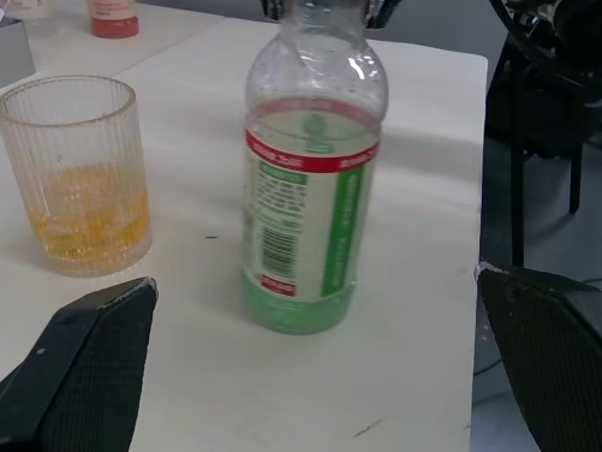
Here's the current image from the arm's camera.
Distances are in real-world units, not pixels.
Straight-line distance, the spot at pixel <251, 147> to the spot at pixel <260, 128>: 1.1 cm.
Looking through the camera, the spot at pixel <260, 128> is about 19.5 cm away.
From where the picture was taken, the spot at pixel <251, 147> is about 20.3 cm away.
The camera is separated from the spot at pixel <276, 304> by 23.7 cm.
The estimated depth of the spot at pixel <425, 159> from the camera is 41.3 cm.
